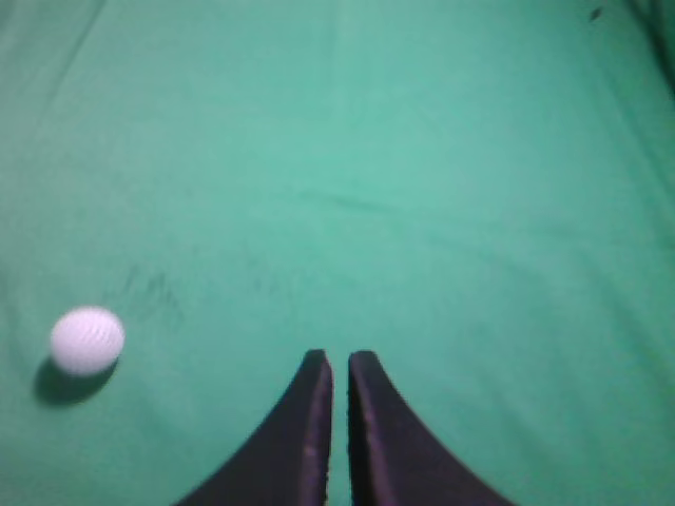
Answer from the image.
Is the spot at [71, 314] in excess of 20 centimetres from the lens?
yes

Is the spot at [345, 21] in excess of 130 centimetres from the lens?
no

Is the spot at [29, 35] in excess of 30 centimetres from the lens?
yes

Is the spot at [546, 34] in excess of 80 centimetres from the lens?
no

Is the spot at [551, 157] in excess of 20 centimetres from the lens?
yes

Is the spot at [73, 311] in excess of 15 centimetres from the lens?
yes

